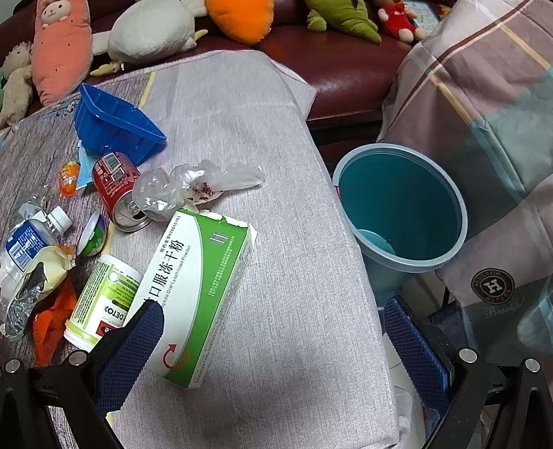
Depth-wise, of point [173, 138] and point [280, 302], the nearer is point [280, 302].
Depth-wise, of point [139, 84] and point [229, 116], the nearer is point [229, 116].
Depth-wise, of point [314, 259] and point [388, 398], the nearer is point [388, 398].
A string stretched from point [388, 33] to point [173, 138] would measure 104.0 centimeters.
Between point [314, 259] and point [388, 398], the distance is 15.2 centimeters.
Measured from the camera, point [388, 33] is 84.2 centimeters away.
